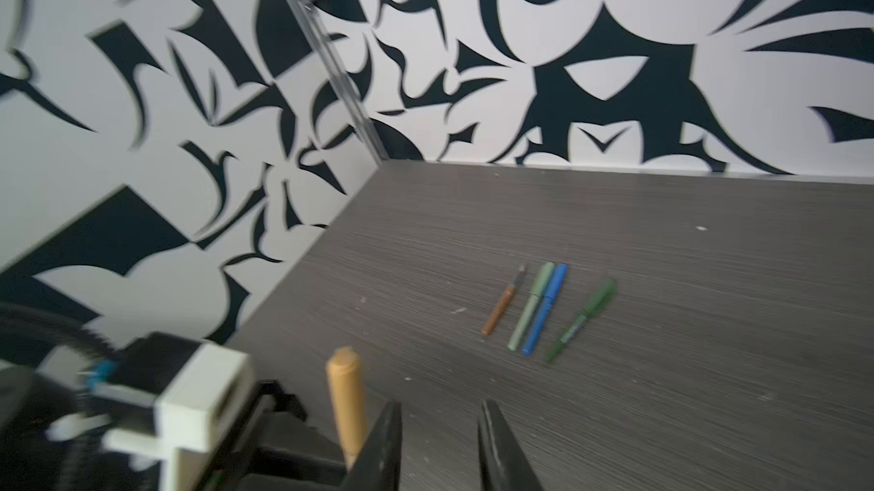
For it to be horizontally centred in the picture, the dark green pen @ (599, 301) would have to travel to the left.
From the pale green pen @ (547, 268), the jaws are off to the left as seen in the photo.
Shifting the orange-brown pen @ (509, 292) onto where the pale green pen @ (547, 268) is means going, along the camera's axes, 5.7 centimetres right, 3.3 centimetres up and 0.1 centimetres forward.
